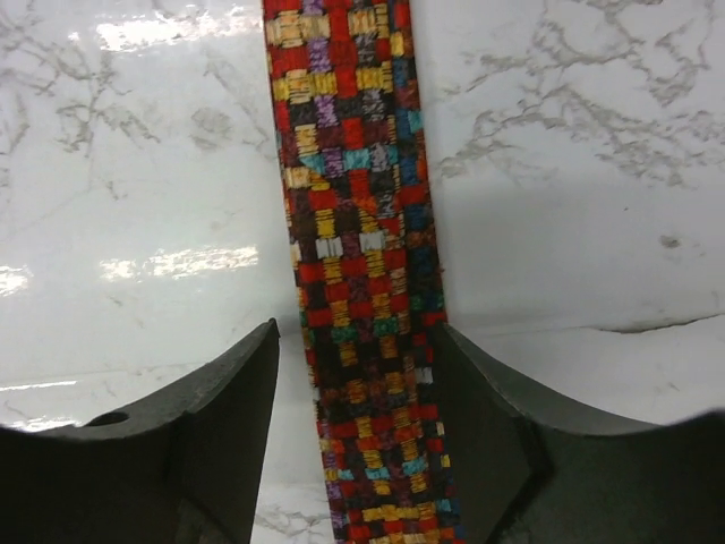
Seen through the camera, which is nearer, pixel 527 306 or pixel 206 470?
pixel 206 470

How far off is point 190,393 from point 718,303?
17.6 cm

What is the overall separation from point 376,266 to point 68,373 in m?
0.119

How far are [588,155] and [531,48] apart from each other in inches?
1.49

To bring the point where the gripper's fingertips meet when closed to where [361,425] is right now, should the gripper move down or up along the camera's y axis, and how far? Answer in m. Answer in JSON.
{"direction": "down", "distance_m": 0.034}

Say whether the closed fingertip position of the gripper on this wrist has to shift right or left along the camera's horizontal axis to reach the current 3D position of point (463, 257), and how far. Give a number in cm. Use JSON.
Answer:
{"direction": "right", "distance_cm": 3.7}

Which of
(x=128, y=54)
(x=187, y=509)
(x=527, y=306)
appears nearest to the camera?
(x=187, y=509)

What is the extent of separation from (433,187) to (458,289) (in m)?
0.036

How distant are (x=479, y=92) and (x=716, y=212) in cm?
9.1

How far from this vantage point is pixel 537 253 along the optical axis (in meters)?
0.149

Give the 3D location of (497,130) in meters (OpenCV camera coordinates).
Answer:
(0.043, -0.044, 0.138)

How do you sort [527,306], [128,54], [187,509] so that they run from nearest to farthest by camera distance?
[187,509], [128,54], [527,306]

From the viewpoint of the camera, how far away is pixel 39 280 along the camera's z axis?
149 millimetres

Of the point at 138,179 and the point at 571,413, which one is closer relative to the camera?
the point at 571,413

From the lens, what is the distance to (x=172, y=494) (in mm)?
65

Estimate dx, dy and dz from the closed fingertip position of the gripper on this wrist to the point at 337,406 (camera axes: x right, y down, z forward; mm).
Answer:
(-6, 26, 6)

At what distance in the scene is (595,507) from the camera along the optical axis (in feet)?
0.175

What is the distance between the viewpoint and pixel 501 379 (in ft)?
0.313

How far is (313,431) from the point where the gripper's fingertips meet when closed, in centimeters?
4.6

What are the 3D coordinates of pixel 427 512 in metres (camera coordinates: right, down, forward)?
(0.026, 0.092, 0.168)

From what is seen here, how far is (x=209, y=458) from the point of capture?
0.262 ft

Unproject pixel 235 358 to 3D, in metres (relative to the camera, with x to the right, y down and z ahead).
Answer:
(-0.031, 0.021, 0.110)

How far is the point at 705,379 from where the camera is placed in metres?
0.165

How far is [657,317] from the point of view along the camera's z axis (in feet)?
0.516

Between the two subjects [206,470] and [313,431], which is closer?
[206,470]

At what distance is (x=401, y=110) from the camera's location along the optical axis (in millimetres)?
132

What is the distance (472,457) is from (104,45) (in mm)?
150
